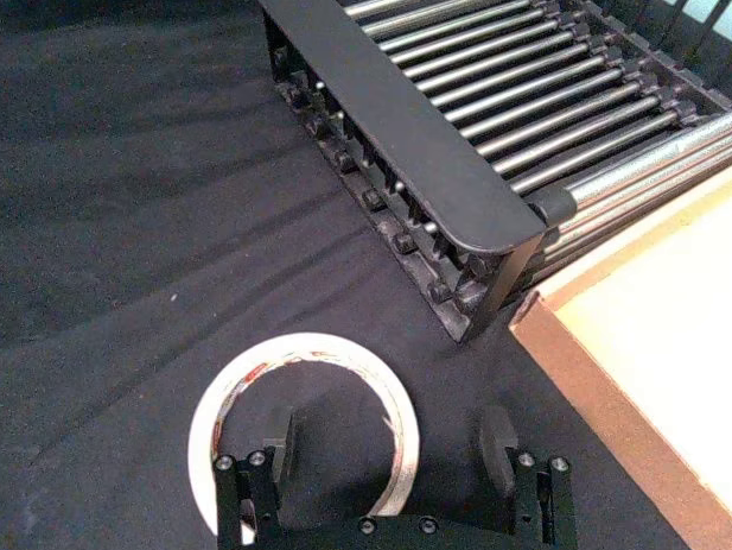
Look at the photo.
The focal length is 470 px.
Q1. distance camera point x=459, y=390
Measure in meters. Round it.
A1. About 0.21 m from the camera.

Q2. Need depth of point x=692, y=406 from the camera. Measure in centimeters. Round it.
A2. I'd say 21 cm.

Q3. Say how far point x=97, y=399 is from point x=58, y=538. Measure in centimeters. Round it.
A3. roughly 5 cm

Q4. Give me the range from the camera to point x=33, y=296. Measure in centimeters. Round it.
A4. Close to 23 cm.

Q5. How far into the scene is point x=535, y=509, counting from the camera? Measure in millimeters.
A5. Point x=535, y=509 sits about 142 mm away.

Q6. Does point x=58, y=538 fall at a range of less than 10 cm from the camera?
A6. no

